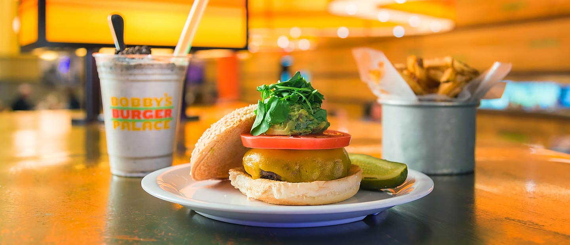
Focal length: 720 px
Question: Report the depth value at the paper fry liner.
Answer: 30.8 inches.

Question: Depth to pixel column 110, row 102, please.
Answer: 29.5 inches.

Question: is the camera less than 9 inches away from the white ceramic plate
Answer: No.

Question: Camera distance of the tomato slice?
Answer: 24.1 inches.

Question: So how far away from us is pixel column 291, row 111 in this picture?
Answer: 24.6 inches.

